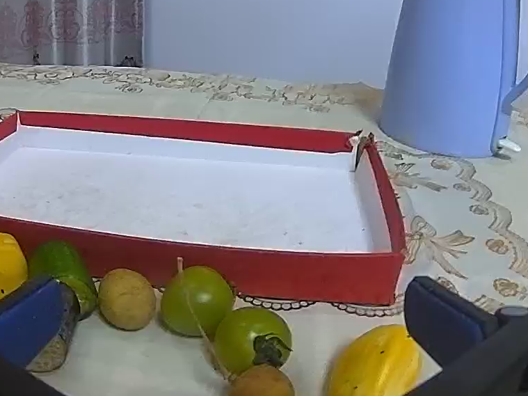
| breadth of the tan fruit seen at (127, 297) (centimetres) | 2.8 |
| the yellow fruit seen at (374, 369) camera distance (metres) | 0.201 |
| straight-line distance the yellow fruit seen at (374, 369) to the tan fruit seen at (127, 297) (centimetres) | 12.1 |
